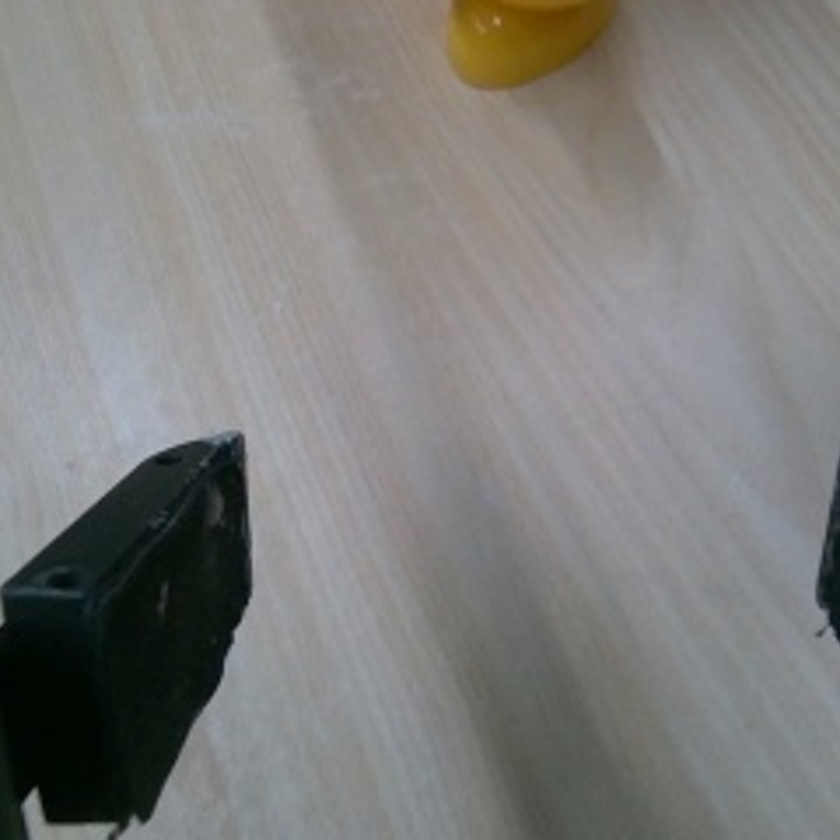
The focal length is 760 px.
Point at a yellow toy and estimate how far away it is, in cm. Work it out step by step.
Position in the image: (516, 40)
Edges: (449, 43), (589, 43)
Span in pixels = 589 − 449 = 140 px
Real span ≈ 3.7 cm
Distance from the camera = focal length × real span / span in pixels = 760 × 3.7 / 140 = 20.1 cm
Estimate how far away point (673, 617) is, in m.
0.157
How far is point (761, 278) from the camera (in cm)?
17.9
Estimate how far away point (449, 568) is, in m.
0.163
